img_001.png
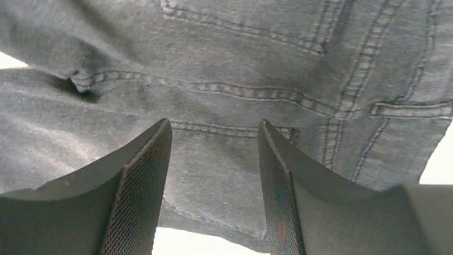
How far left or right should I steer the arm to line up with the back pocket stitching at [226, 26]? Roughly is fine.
right: 6 millimetres
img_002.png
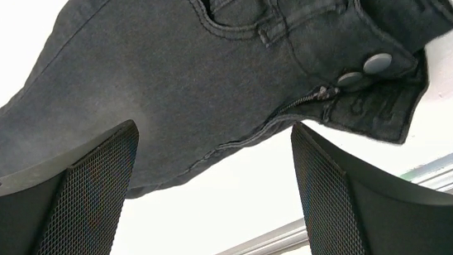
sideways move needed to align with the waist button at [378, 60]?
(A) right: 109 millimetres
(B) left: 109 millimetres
A
